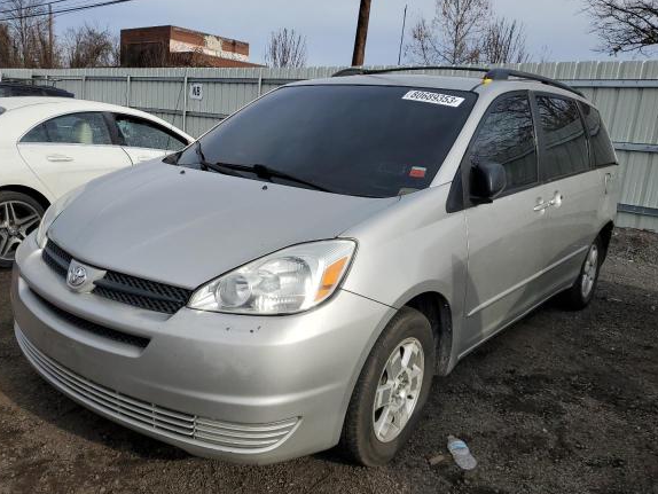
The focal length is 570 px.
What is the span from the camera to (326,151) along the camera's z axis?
9.73 feet

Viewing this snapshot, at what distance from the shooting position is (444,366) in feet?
9.37

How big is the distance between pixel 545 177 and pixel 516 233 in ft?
2.00

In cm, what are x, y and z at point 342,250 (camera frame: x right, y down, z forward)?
(5, 1, 214)

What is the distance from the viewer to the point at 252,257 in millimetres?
2097

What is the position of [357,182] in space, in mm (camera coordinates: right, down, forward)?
(134, -307, 2705)

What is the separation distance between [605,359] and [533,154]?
1621mm

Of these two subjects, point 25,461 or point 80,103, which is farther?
point 80,103

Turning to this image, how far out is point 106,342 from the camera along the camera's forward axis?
209cm

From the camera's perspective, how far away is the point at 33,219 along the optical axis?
16.0ft

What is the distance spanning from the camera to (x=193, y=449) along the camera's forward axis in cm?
203

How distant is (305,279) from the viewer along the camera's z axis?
205 centimetres

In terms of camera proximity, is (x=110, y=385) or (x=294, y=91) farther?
(x=294, y=91)

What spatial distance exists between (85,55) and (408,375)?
47.1 metres

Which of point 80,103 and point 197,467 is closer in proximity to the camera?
point 197,467

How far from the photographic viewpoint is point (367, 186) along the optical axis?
8.77 feet

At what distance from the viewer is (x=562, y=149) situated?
3.96m

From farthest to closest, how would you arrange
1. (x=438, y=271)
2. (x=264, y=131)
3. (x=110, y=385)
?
(x=264, y=131)
(x=438, y=271)
(x=110, y=385)

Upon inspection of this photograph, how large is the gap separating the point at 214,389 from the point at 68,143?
4.11 meters

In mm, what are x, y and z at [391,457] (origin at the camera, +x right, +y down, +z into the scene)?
(277, 937, 2521)

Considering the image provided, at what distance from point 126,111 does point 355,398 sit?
461 cm

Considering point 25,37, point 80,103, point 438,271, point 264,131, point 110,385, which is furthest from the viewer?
point 25,37

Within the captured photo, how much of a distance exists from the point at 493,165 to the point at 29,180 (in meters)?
3.91
